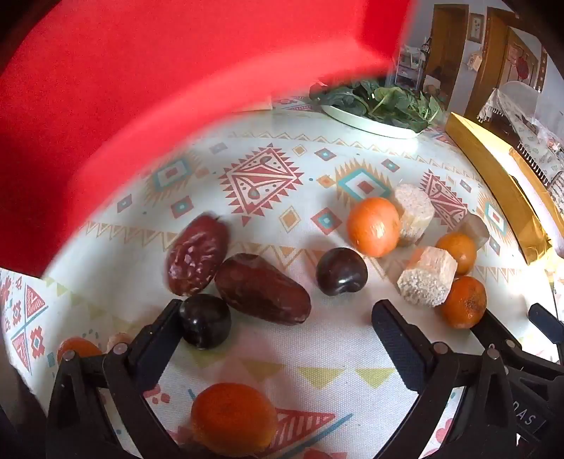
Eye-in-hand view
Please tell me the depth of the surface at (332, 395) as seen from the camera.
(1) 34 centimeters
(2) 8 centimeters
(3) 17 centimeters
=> (2) 8 centimeters
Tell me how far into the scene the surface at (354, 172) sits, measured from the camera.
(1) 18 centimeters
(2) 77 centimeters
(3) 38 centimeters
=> (1) 18 centimeters
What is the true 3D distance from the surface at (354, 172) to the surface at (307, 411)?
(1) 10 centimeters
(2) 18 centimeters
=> (2) 18 centimeters
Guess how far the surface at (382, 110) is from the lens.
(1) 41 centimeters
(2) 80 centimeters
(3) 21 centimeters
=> (3) 21 centimeters
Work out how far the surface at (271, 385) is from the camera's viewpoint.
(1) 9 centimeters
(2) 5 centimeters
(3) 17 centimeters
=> (1) 9 centimeters
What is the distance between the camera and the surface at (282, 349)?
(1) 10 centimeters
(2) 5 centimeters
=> (1) 10 centimeters
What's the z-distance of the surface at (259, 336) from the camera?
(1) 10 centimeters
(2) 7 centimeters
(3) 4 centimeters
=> (1) 10 centimeters
